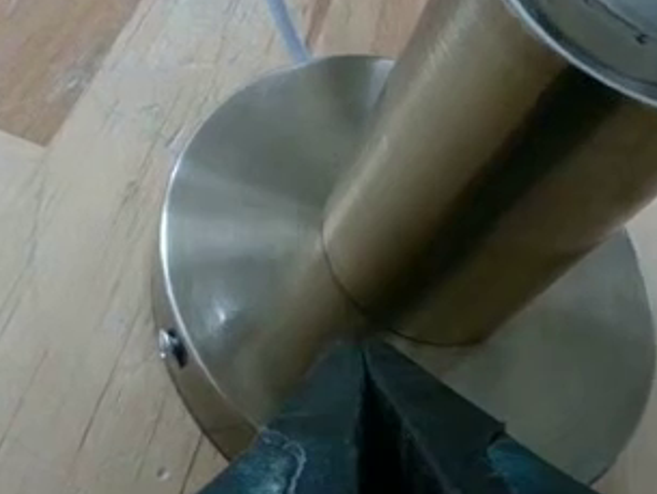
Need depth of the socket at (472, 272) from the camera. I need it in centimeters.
About 10.4 cm.

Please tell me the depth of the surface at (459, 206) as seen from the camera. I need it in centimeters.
I'd estimate 9.7 cm.

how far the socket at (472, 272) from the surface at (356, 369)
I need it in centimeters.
Estimated: 2.4 cm.

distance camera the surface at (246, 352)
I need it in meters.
That's 0.113 m.

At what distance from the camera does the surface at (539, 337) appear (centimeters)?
The surface at (539, 337) sits about 12.8 cm away.

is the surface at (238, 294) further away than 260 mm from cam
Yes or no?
No

